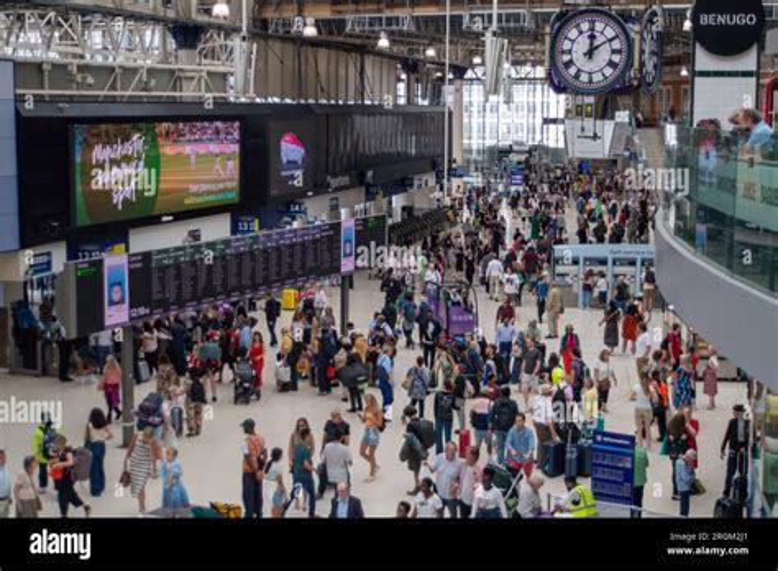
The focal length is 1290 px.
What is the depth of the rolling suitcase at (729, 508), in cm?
1267.2
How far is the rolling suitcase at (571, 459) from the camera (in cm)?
1496.9
